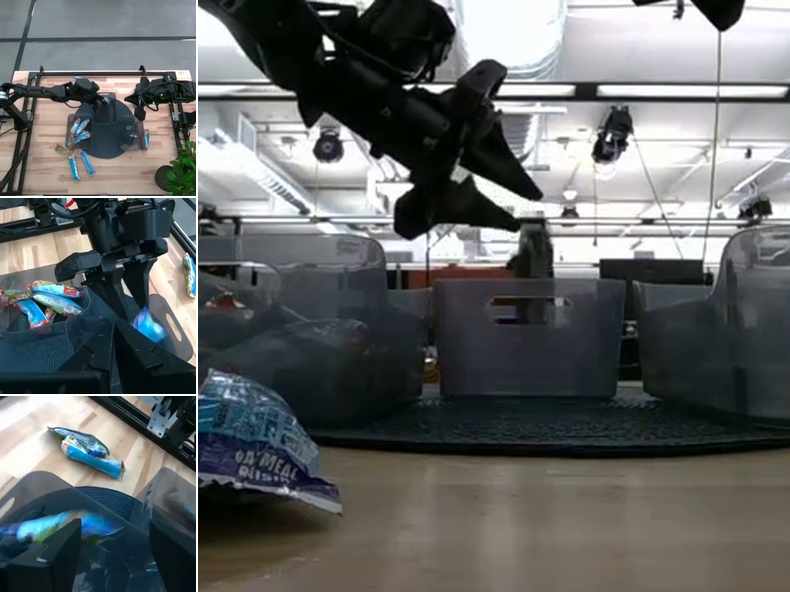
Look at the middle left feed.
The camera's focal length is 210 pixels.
<question>What's the distance from my viewpoint to the surface at (45, 313)?
Options: 0.79m | 1.42m | 0.44m</question>
<answer>0.44m</answer>
<question>From this vantage point, how far off is the surface at (68, 301)?
Options: 0.45m | 0.22m</question>
<answer>0.45m</answer>
<question>Which is the closer of the two, the surface at (184, 338) or the surface at (19, 249)?
Options: the surface at (19, 249) | the surface at (184, 338)</question>
<answer>the surface at (184, 338)</answer>
<question>What's the straight distance from the surface at (68, 301) over to the surface at (45, 313)?
Options: 0.05m | 0.04m</question>
<answer>0.05m</answer>
<question>In three-dimensional space, how far apart are the surface at (67, 269) and the surface at (184, 338)?
Options: 0.50m | 0.24m | 0.12m</question>
<answer>0.24m</answer>
